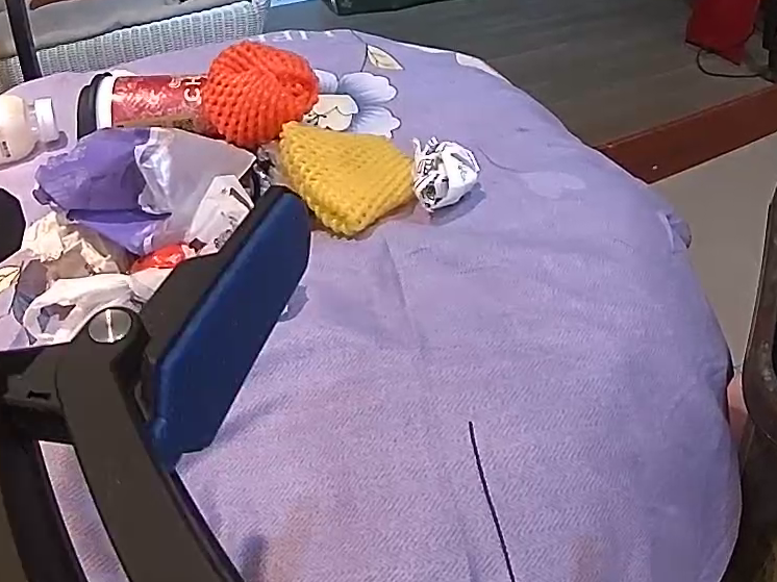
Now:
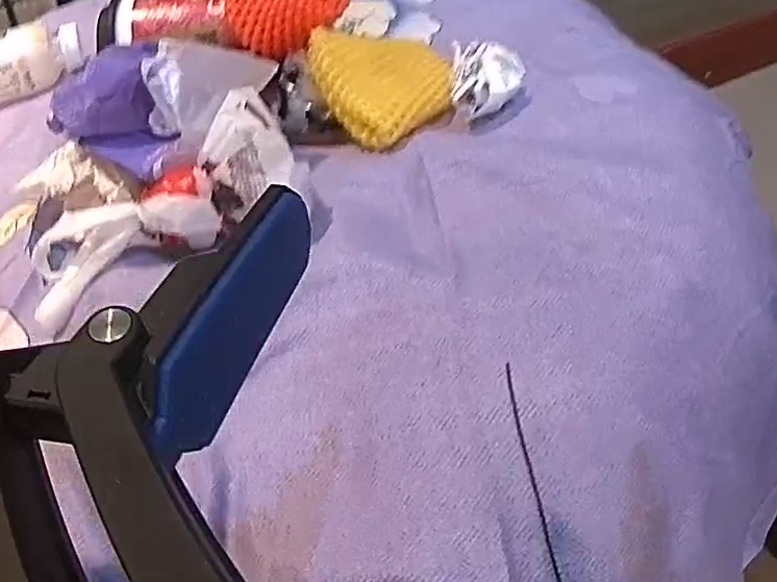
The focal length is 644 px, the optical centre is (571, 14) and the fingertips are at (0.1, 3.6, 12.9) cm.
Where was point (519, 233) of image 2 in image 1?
[476, 313]
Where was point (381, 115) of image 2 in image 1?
[350, 205]
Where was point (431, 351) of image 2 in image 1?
[401, 412]
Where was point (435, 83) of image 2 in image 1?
[398, 177]
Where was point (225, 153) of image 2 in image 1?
[211, 234]
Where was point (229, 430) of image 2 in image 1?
[216, 478]
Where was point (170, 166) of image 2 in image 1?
[160, 242]
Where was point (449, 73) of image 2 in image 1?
[411, 168]
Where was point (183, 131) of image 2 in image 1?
[173, 212]
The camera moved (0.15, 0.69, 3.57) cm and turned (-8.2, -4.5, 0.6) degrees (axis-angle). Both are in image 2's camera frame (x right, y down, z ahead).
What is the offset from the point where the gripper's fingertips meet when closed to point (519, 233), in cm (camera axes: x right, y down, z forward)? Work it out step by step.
Match in image 1: (476, 313)
Lens distortion: too large to triangulate
Depth by eye ≈ 25.8 cm
Right of the camera ≈ -2.2 cm
Down from the camera ≈ 9.2 cm
From the fingertips = (right, down, depth) - fingertips = (-2.2, 9.2, 25.8) - (0.1, 3.6, 12.9) = (-2.3, 5.6, 12.9) cm
Between the fingers? no
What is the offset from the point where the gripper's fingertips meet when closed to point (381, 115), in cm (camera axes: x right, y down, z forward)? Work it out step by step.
Match in image 1: (350, 205)
Lens distortion: too large to triangulate
Depth by eye ≈ 31.3 cm
Right of the camera ≈ -9.6 cm
Down from the camera ≈ 5.1 cm
From the fingertips = (right, down, depth) - fingertips = (-9.6, 5.1, 31.3) - (0.1, 3.6, 12.9) = (-9.7, 1.5, 18.4) cm
Between the fingers? no
